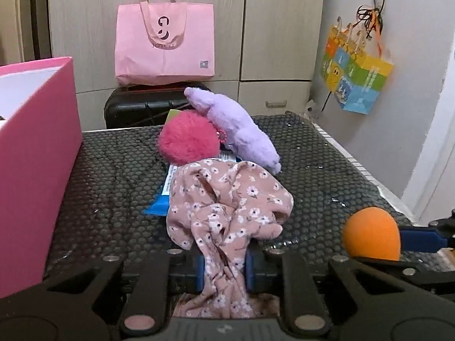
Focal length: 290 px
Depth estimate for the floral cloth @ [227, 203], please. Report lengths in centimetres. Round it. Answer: In camera coordinates, the floral cloth @ [227, 203] has a depth of 15cm.
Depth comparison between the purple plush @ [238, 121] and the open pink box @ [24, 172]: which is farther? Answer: In terms of distance to the camera, between the purple plush @ [238, 121] and the open pink box @ [24, 172] the larger belongs to the purple plush.
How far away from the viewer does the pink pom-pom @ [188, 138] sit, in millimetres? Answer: Seen from the camera, the pink pom-pom @ [188, 138] lies at a depth of 262mm.
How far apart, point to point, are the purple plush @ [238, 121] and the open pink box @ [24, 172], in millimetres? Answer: The vector from the purple plush @ [238, 121] to the open pink box @ [24, 172] has a length of 195mm.
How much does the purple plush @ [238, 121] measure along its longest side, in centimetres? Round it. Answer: The longest measurement of the purple plush @ [238, 121] is around 11cm.
